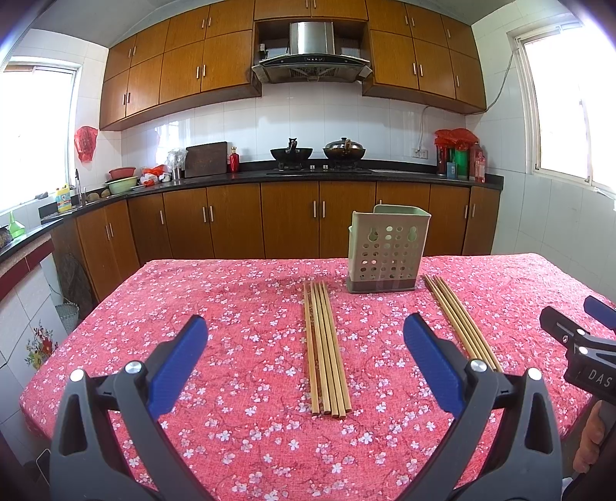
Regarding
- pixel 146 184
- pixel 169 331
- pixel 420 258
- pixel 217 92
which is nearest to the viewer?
pixel 169 331

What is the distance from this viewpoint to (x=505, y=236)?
145.7 centimetres

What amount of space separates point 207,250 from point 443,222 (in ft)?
5.88

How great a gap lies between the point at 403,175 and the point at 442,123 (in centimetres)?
104.4

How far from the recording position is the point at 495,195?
1477 mm

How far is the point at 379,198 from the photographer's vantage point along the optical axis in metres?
1.52

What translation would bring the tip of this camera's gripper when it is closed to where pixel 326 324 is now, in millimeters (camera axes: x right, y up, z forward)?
(27, -68, 191)

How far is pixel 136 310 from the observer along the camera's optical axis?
329 millimetres

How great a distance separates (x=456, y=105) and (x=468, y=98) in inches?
5.68

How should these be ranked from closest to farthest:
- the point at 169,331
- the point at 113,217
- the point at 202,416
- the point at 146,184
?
the point at 202,416, the point at 169,331, the point at 113,217, the point at 146,184

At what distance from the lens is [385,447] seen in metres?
0.15

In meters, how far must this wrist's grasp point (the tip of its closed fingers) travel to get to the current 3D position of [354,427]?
0.14

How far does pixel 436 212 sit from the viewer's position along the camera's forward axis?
61.08 inches

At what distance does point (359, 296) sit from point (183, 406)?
0.32 m

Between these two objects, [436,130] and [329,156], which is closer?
[329,156]

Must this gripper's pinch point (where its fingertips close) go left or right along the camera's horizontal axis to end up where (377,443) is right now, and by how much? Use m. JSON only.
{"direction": "right", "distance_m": 0.064}

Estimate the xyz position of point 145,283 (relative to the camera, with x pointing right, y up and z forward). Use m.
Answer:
(-0.347, -0.069, 0.419)

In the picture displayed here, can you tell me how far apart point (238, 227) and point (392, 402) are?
1.53 metres

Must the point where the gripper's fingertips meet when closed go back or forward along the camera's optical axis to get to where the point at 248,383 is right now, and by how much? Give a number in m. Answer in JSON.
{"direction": "forward", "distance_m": 0.096}

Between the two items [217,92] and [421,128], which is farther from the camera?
[421,128]

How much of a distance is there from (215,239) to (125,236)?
2.694ft

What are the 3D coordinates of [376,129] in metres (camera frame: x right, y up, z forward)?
(0.625, 1.100, 1.864)

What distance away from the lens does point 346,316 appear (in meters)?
0.34

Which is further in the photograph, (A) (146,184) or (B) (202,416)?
(A) (146,184)

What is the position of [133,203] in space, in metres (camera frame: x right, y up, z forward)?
(-1.415, 0.393, 1.516)

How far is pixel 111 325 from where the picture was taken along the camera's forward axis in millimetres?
281

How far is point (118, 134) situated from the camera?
1.75m
